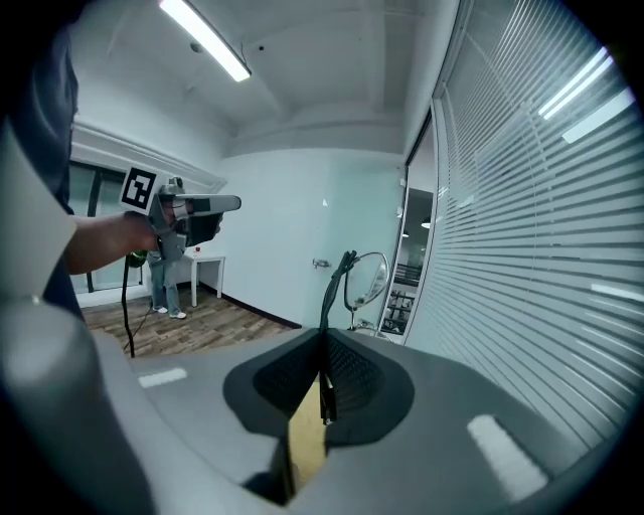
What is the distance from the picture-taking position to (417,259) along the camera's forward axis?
2.009 meters

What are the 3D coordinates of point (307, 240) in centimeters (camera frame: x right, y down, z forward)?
(-20.8, -18.0, 186.0)

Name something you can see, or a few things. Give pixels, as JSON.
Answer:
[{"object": "glasses", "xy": [355, 279]}]

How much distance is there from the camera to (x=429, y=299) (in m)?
0.625

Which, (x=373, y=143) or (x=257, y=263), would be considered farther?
(x=257, y=263)

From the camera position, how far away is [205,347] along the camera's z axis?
1.183 meters

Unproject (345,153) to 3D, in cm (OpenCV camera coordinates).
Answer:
(26.7, -127.9, 168.7)

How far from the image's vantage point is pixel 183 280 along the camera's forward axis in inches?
85.15

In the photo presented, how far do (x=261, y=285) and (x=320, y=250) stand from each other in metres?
1.022

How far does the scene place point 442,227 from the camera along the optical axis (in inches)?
24.24

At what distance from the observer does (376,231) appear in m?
1.632

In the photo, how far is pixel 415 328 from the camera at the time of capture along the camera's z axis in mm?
678

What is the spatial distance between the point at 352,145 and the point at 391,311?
230.0 cm

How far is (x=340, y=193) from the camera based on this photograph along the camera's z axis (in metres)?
1.720

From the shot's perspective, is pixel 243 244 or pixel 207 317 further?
pixel 243 244

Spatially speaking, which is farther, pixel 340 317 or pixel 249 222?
pixel 249 222

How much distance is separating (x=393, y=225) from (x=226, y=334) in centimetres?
228.9

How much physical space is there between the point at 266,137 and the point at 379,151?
1829mm
